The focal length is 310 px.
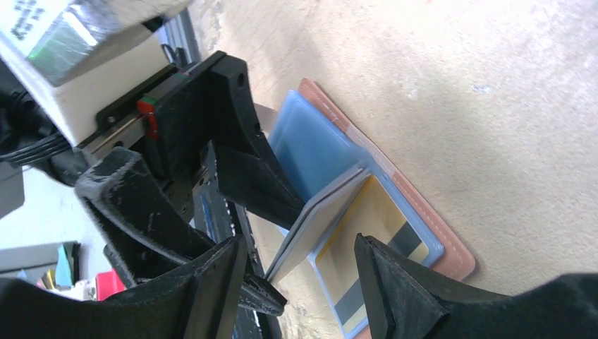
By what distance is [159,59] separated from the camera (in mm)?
144

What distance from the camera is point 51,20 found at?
0.257 feet

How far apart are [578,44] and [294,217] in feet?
0.52

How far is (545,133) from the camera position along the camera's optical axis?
113mm

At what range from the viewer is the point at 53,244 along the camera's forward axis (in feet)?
7.51

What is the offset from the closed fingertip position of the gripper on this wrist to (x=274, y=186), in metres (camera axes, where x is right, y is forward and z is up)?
(-0.016, 0.045, 0.027)

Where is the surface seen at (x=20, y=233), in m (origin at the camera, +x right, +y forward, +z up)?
(-2.073, 2.210, -0.442)

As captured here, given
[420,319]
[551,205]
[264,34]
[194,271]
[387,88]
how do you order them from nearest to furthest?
1. [420,319]
2. [194,271]
3. [551,205]
4. [387,88]
5. [264,34]

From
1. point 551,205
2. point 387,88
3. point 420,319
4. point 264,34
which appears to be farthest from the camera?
point 264,34

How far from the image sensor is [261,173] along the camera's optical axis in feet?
0.61

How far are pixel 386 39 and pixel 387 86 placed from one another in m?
0.03

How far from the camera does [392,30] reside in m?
0.17

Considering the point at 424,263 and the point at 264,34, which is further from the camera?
the point at 264,34

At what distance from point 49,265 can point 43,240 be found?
198mm

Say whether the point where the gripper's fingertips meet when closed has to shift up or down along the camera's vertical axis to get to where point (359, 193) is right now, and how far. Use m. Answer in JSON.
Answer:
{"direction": "up", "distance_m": 0.024}

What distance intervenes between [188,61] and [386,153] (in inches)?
15.31

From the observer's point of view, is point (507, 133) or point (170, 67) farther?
point (170, 67)

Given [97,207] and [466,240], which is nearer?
[97,207]

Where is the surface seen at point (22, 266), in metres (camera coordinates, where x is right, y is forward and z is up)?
(-2.072, 2.221, -0.687)

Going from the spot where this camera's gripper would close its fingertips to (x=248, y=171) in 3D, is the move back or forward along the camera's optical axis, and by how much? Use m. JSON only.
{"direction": "forward", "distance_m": 0.044}

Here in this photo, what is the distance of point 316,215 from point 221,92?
0.267 feet

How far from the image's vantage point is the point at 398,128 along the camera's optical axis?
0.17m

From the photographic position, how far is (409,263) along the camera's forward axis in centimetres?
10.0

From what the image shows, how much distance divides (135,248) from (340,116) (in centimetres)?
13.7

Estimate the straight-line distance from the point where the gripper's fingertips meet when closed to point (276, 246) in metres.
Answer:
0.13

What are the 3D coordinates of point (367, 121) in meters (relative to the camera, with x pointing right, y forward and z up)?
(0.038, 0.183, 0.031)

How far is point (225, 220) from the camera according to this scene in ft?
1.18
